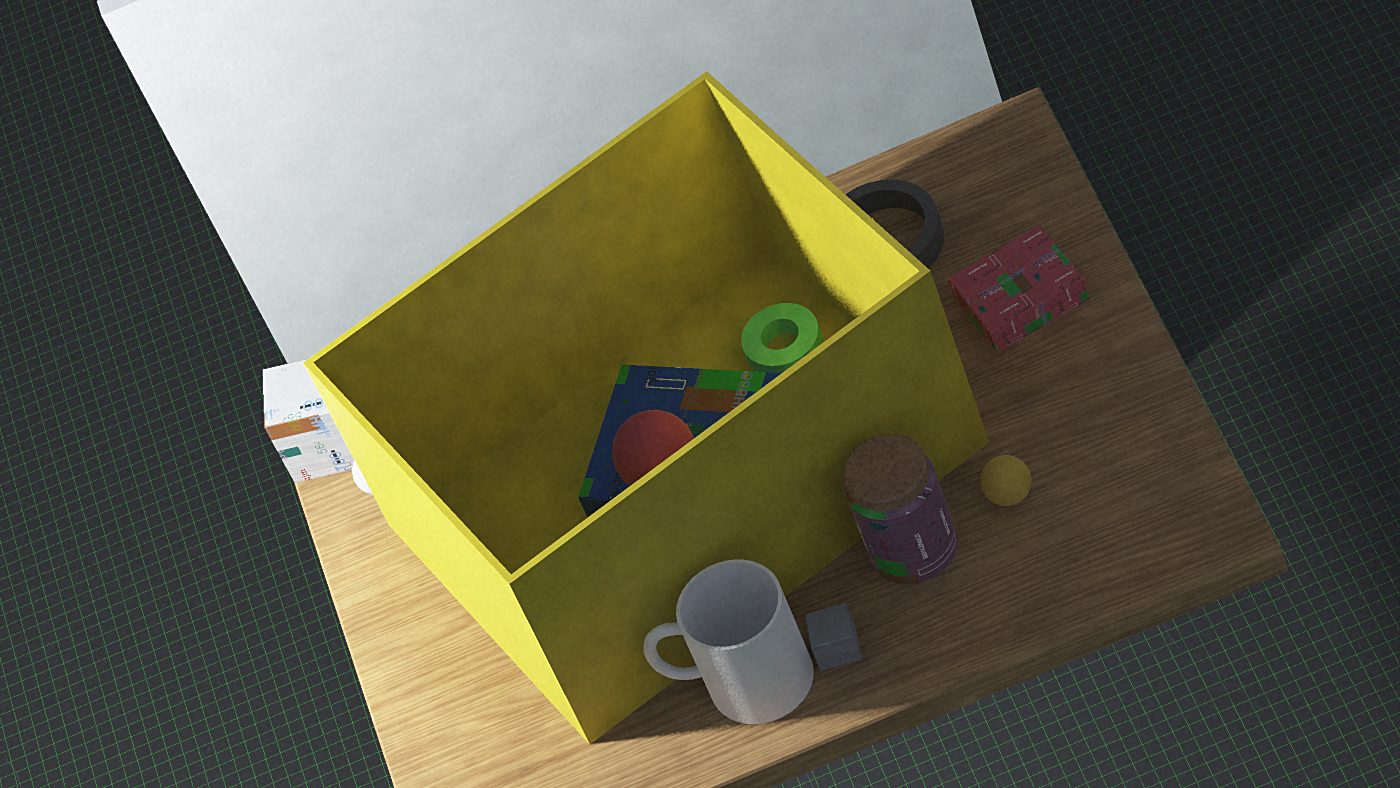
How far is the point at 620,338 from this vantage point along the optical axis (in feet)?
11.890

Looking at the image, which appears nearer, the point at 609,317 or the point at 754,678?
the point at 754,678

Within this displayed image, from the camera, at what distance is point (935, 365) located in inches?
133.65

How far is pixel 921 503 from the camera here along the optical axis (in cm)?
335.4

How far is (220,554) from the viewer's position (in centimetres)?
483.6

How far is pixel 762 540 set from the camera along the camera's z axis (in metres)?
3.393

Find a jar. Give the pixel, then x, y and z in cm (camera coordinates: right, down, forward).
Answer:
(900,509), at (15.3, 8.8, 335.2)

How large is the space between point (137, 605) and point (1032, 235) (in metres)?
1.573

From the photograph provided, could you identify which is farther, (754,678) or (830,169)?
(830,169)

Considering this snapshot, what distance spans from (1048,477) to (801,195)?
29.6 centimetres

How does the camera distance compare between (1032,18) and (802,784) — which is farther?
(1032,18)

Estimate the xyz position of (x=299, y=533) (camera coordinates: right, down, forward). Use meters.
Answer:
(-0.439, 0.153, 4.826)

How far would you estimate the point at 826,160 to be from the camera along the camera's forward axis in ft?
13.745

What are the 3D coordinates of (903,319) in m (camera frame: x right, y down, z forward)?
(0.154, -0.057, 3.339)

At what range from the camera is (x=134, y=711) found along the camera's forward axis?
4.733 meters

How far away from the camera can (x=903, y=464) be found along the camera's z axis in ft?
11.013

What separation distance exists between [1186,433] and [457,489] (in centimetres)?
60.1

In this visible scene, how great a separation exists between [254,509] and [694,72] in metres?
1.036
